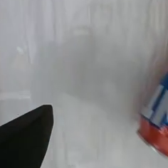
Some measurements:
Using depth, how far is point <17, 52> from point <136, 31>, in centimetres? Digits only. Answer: 11.0
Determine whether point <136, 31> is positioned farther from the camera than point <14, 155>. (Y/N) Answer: Y
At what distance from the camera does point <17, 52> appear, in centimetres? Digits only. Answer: 21.2
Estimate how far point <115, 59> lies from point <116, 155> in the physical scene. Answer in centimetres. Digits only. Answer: 9.5
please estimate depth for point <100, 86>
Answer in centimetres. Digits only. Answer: 21.8
